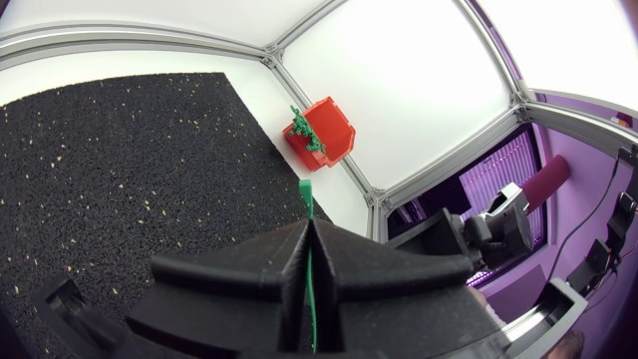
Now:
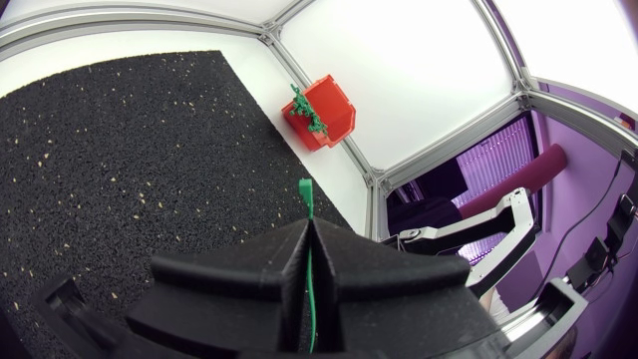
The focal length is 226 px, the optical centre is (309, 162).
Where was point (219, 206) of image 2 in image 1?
[220, 218]
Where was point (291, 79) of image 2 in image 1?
[292, 100]
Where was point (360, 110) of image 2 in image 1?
[359, 130]
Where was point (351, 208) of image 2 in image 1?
[351, 227]
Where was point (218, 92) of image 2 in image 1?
[222, 112]
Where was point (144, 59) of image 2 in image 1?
[152, 78]
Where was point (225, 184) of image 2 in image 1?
[226, 198]
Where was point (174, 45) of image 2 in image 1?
[180, 66]
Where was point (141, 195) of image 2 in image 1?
[146, 203]
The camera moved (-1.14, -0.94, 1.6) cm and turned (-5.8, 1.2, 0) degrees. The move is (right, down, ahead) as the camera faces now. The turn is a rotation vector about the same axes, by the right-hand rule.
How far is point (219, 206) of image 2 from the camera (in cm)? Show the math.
In image 1: (220, 218)
Lens distortion: too large to triangulate
Depth ~ 25.7 cm
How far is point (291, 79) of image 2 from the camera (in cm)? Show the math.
In image 1: (292, 100)
Lens distortion: small
With the camera's turn undone = (292, 100) rotated by (5.8, -1.2, 0) degrees = (287, 74)
Disparity in y = 74 - 79 = -5 px, too small to triangulate
Depth ~ 74.5 cm
